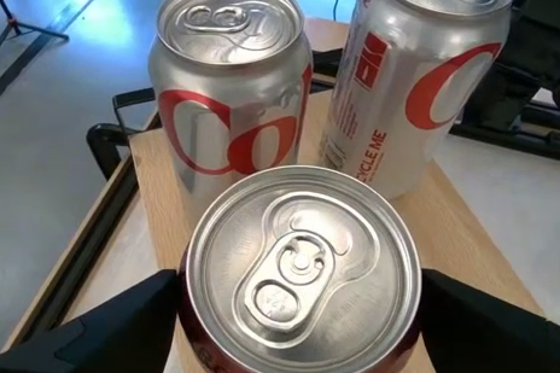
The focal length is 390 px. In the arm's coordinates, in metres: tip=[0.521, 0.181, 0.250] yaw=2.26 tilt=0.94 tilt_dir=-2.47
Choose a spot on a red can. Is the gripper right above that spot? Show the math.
Red can: at (302, 278)
Going straight down, the gripper lands at: (281, 289)
Gap right in the picture ≈ 0.003 m
Gap up in the picture ≈ -0.004 m
Picture right, in the arm's axes = (cos(yaw), sin(yaw)) = (cos(2.26), sin(2.26)) = (-0.636, 0.772)
Picture up, in the arm's axes = (-sin(yaw), cos(yaw)) = (-0.772, -0.636)
Move = gap right × picture right + gap up × picture up = 0.003 × (-0.636, 0.772) + (-0.004) × (-0.772, -0.636) = (0.001, 0.005) m
Goal = tip + move = (0.521, 0.181) + (0.001, 0.005) = (0.522, 0.186) m
Length of the move = √(0.001² + 0.005²) = 0.005 m
Lined up (within 0.02 m)? 0.005 < 0.02, so yes
